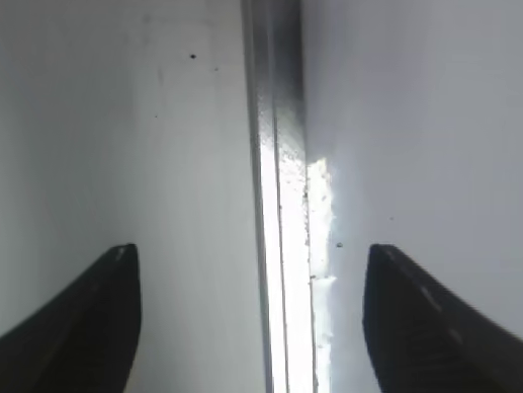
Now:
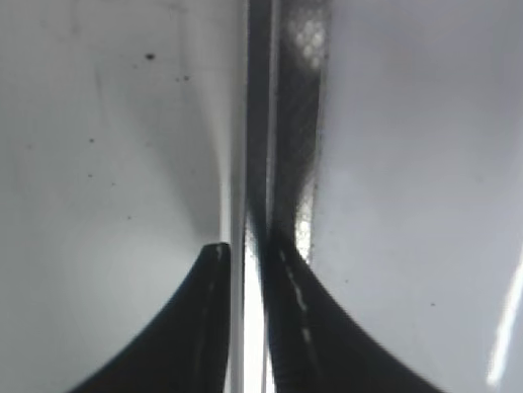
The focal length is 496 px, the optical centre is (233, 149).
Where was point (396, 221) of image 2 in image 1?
[363, 160]
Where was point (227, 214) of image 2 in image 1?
[247, 160]
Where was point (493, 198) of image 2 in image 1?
[427, 140]
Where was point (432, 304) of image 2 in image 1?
[397, 224]
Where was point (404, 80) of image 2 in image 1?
[356, 61]
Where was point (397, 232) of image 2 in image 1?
[364, 168]
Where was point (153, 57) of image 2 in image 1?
[196, 55]
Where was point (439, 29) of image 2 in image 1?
[375, 27]
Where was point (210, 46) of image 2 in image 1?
[232, 45]
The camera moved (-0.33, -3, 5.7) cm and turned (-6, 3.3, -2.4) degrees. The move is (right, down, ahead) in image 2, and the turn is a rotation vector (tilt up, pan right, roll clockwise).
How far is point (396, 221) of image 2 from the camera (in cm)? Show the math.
Match in image 1: (363, 160)
Lens distortion: small
Without the rotation = (363, 160) rotated by (6, -3.3, 2.4) degrees = (334, 113)
Shift in y = 113 - 221 = -108 px
Pixels from centre = 113 - 149 = -36 px
Depth = (focal length * move down - pixels from centre * move ahead) / shift = (496 * (-3) - (-36) * 5.7) / (-108) = (-1488 - (-205.2)) / (-108) = -1282.8 / (-108) = 11.9 cm
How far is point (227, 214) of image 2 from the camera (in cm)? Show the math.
Match in image 1: (247, 160)
Lens distortion: small
Without the rotation = (247, 160) rotated by (6, -3.3, 2.4) degrees = (219, 108)
Shift in y = 108 - 214 = -106 px
Pixels from centre = 108 - 149 = -41 px
Depth = (focal length * move down - pixels from centre * move ahead) / shift = (496 * (-3) - (-41) * 5.7) / (-106) = (-1488 - (-233.7)) / (-106) = -1254.3 / (-106) = 11.8 cm
